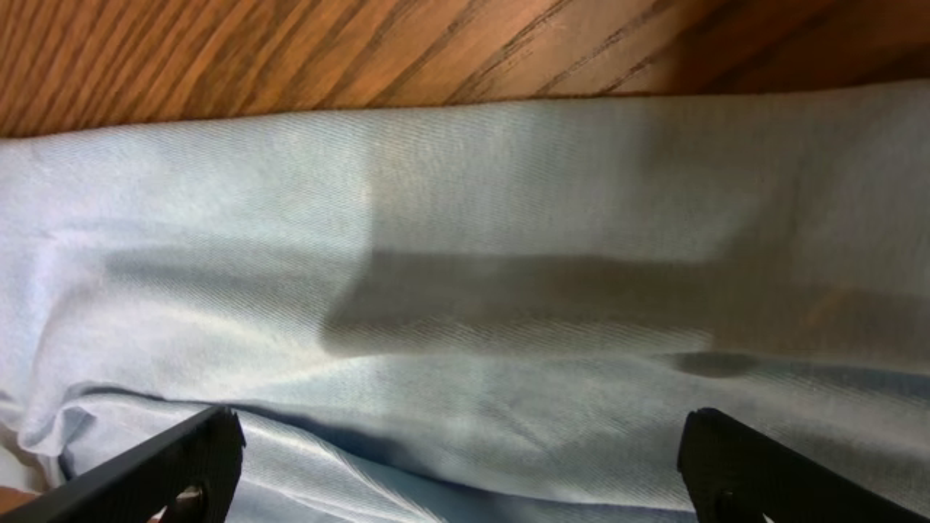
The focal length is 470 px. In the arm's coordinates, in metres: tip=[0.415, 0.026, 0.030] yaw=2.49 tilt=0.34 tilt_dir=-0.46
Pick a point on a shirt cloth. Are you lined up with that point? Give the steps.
Shirt cloth: pixel (507, 218)
Where the gripper would land: (506, 330)
Gap right in the picture ~ -0.001 m
Gap up in the picture ~ 0.032 m
Picture right, in the arm's axes = (cos(yaw), sin(yaw)) = (cos(2.49), sin(2.49)) = (-0.795, 0.606)
Picture up, in the arm's axes = (-sin(yaw), cos(yaw)) = (-0.606, -0.795)
Move = gap right * picture right + gap up * picture up = -0.001 * (-0.795, 0.606) + 0.032 * (-0.606, -0.795) = (-0.019, -0.026) m
Target = tip + move = (0.415, 0.026) + (-0.019, -0.026) = (0.396, 0.000) m
Length of the move = sqrt((-0.019)**2 + (-0.026)**2) = 0.032 m
Lined up (within 0.02 m)? 0.032 >= 0.02, so no
